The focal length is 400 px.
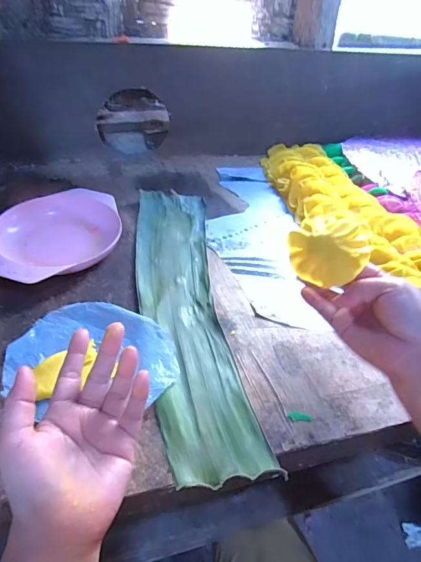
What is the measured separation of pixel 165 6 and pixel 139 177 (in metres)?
0.34

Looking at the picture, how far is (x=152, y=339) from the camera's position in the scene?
0.40 metres

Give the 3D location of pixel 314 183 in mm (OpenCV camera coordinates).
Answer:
(156, -147, 601)

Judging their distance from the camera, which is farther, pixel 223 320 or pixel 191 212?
pixel 191 212

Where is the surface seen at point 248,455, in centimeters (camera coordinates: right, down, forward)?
(3.1, 13.9, 31.8)

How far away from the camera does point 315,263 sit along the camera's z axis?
358 millimetres

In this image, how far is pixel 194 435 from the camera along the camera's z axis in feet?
1.08

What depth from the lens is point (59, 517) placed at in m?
0.24

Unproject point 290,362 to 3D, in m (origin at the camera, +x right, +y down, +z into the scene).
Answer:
(0.080, 0.081, 0.398)

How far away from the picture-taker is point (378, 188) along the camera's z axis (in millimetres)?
609

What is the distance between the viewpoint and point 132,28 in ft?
2.38

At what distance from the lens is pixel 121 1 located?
697 mm

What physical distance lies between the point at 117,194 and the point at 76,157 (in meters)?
0.12

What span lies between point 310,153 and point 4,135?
19.91 inches

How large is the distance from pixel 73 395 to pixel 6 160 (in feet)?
1.64

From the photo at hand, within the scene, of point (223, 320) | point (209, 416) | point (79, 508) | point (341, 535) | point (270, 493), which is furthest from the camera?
point (341, 535)

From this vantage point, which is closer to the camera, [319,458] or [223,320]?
[223,320]

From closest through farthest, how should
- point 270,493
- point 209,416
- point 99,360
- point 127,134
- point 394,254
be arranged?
point 99,360 < point 209,416 < point 394,254 < point 270,493 < point 127,134

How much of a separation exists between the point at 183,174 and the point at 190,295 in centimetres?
28.8

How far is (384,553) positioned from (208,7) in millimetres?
1226

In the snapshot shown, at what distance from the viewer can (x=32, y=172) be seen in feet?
2.07

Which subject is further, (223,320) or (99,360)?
(223,320)

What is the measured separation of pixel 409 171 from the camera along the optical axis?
2.145 ft
